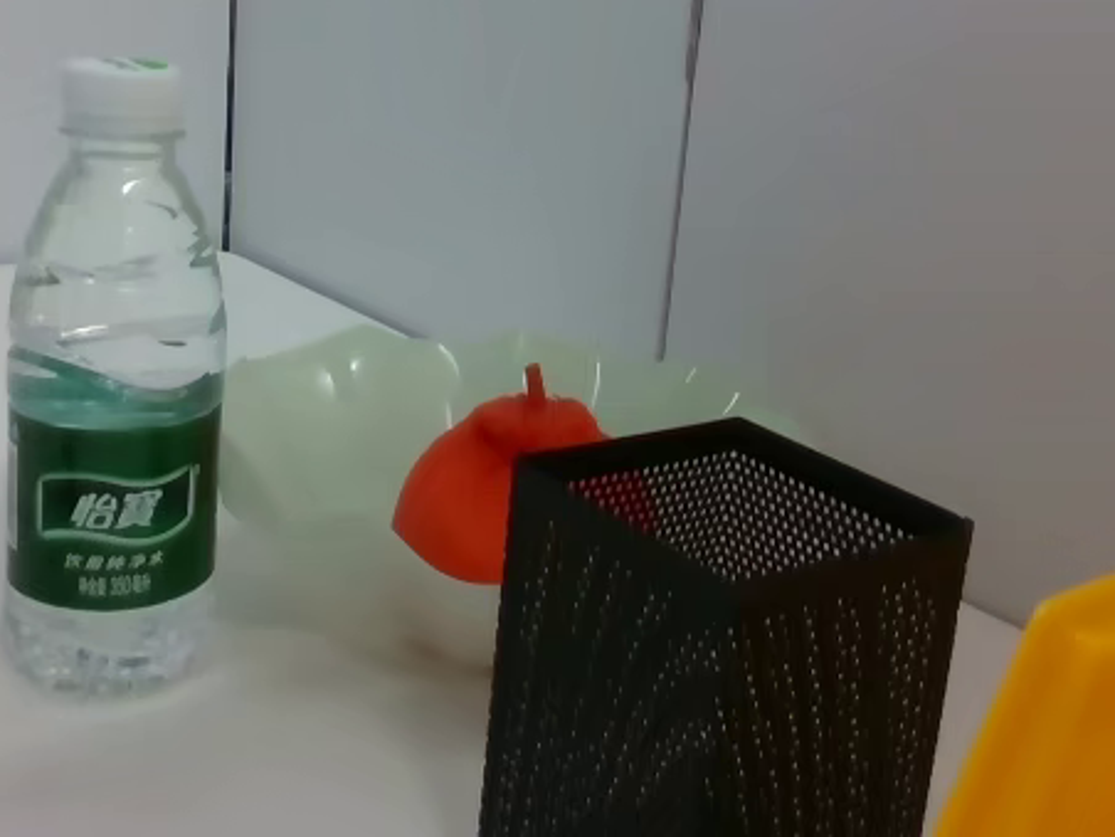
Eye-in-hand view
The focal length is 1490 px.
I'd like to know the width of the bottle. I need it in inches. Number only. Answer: 2.3
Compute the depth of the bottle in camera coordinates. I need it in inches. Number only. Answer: 16.0
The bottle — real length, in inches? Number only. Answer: 7.0
